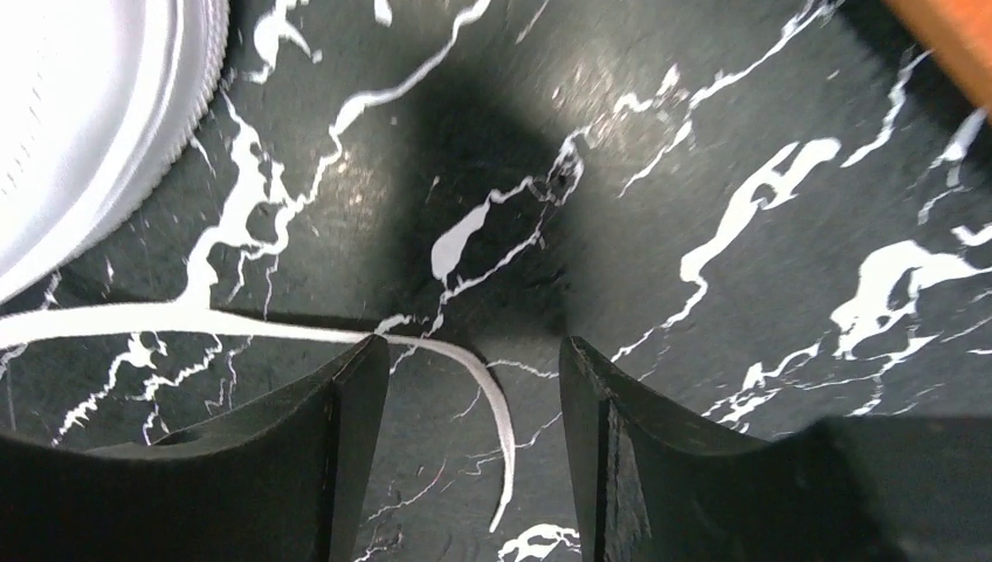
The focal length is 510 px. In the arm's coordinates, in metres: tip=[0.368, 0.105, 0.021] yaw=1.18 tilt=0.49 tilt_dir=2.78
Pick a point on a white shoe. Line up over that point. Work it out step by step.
White shoe: pixel (111, 61)
Spot straight below the gripper: (471, 332)
Offset right in the picture ≈ -0.065 m
Offset up in the picture ≈ 0.076 m
Picture right, in the arm's axes = (cos(yaw), sin(yaw)) = (cos(1.18), sin(1.18)) = (0.381, 0.925)
Picture up, in the arm's axes = (-sin(yaw), cos(yaw)) = (-0.925, 0.381)
Move = offset right · picture right + offset up · picture up = -0.065 · (0.381, 0.925) + 0.076 · (-0.925, 0.381) = (-0.095, -0.031) m
Target = tip + move = (0.368, 0.105) + (-0.095, -0.031) = (0.273, 0.074) m
Distance to move = √((-0.095)² + (-0.031)²) = 0.100 m
Lined up before moving (within 0.02 m)? 0.100 ≥ 0.02, so no
